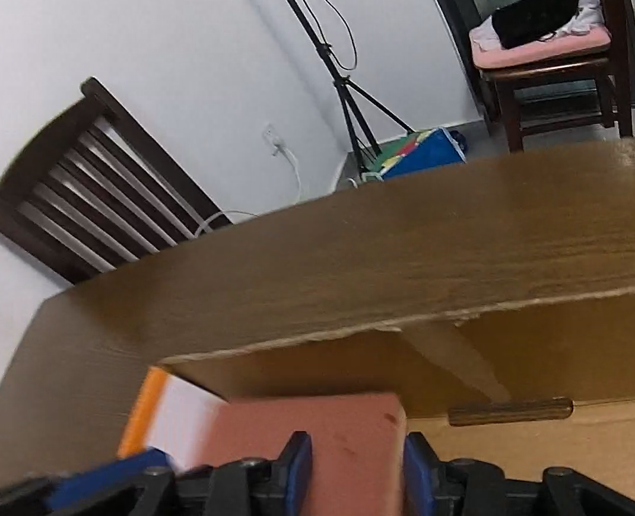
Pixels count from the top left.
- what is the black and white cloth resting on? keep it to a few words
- the pink seat cushion
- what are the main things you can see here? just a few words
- wooden table, open cardboard box, two chairs, black tripod stand, wall outlet
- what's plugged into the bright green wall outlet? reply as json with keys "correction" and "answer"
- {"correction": "the outlet is white, not bright green", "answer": "a white plug with a cable"}
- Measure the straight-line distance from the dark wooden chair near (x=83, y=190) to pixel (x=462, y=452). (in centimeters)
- ~80.8 cm
